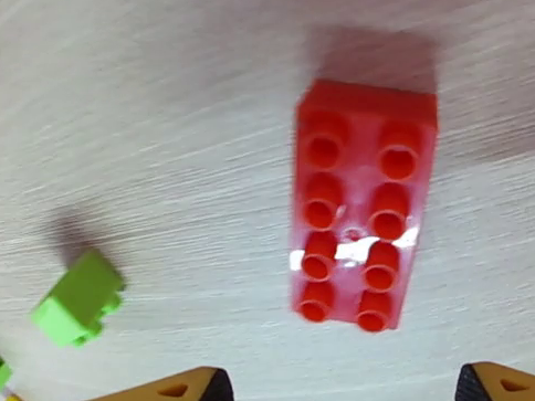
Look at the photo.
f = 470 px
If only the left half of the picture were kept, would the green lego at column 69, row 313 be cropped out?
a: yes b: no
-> b
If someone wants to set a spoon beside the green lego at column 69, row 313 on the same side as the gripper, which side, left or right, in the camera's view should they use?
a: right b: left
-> a
